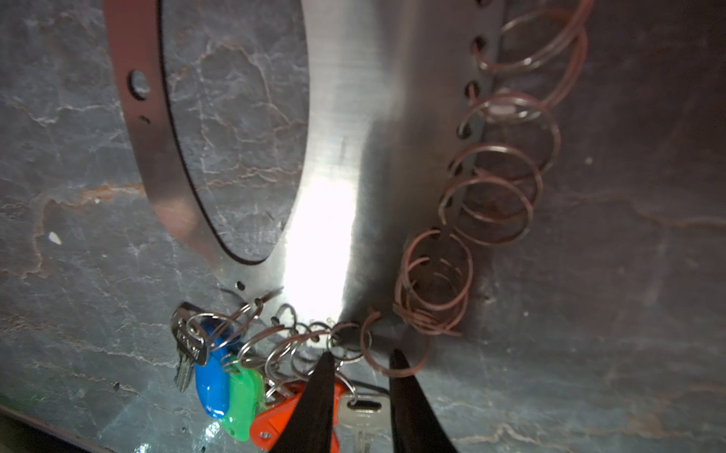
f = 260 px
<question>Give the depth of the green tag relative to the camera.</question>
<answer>roughly 4.5 in</answer>
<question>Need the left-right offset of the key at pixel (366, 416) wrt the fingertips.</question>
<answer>right 0.2 in</answer>
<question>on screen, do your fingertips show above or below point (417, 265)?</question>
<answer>below</answer>
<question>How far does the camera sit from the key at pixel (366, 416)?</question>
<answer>roughly 4.4 in</answer>
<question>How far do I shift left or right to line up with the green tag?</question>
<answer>left 1.9 in</answer>
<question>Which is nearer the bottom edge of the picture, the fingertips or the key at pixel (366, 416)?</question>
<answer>the key at pixel (366, 416)</answer>
